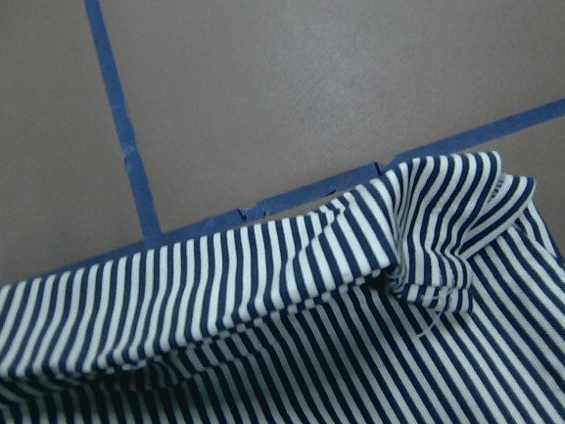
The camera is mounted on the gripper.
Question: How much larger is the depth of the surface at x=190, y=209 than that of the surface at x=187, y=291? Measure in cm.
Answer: 3.7

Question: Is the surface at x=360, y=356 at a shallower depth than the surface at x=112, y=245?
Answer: yes

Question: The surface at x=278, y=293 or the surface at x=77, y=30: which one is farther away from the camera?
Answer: surface at x=77, y=30

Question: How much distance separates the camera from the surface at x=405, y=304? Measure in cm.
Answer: 21.0

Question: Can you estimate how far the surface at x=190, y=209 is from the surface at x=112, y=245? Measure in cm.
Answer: 4.6

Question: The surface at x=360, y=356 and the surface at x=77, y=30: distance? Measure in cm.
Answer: 26.7

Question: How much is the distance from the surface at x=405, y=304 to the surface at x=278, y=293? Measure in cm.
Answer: 6.1

